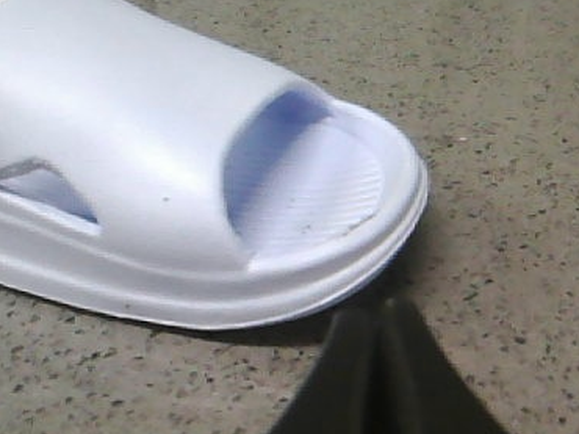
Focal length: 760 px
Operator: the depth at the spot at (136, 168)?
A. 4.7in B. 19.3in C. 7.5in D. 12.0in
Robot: C.
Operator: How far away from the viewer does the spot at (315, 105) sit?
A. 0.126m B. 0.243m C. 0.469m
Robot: B.
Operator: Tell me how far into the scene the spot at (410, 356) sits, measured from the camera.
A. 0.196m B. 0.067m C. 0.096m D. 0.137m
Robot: C.
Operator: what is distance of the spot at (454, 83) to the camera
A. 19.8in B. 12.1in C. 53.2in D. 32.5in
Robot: B.
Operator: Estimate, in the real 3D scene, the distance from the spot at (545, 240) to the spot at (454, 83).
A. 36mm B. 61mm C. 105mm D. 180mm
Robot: C.
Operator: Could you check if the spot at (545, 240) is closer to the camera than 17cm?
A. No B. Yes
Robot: A.
